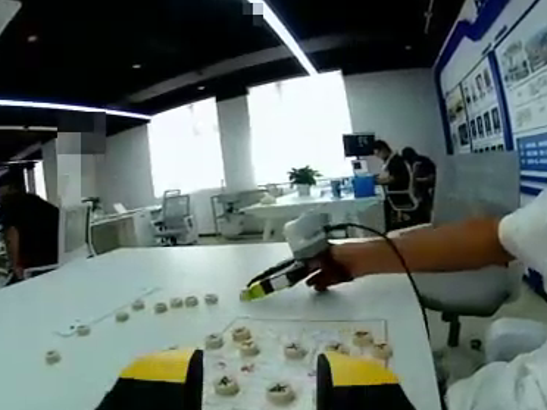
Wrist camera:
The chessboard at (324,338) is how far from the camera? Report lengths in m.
Around 0.403 m
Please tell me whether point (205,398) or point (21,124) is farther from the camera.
Point (21,124)
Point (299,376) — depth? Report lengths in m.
Around 0.320 m
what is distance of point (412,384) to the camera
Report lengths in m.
Around 0.267 m
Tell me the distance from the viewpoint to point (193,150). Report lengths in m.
Around 5.517 m
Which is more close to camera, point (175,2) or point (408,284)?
Point (408,284)
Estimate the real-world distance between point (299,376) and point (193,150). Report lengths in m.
Around 5.538 m
